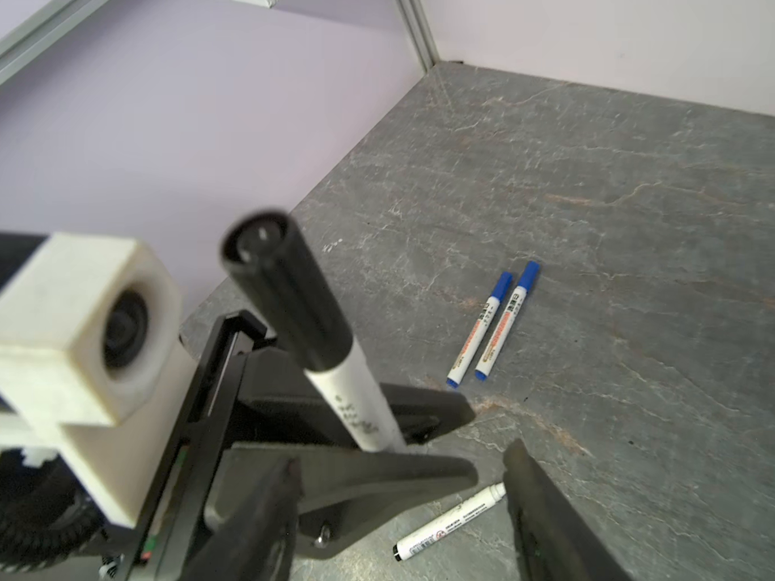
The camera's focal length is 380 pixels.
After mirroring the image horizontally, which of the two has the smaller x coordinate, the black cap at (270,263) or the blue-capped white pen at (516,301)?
The blue-capped white pen.
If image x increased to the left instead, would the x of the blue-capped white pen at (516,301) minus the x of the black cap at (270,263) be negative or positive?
Negative.
